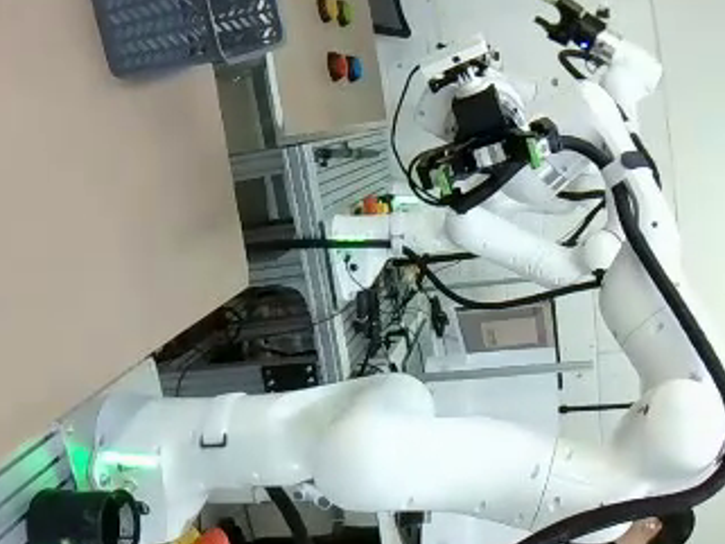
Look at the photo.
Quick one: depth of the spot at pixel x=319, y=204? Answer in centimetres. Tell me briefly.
Relative to the camera, the spot at pixel x=319, y=204 sits at a depth of 208.0 cm.
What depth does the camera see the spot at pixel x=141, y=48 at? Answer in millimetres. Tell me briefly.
The camera sees the spot at pixel x=141, y=48 at a depth of 790 mm.
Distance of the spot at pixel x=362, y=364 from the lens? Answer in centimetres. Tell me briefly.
The range from the camera to the spot at pixel x=362, y=364 is 226.7 cm.
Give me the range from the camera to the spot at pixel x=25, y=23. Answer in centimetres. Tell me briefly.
The estimated depth of the spot at pixel x=25, y=23 from the camera is 68.2 cm.
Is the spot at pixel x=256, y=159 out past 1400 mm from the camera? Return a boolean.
True
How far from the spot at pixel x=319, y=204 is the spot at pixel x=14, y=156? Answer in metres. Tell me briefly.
From the spot at pixel x=14, y=156 to the spot at pixel x=319, y=204 it is 1.439 m.
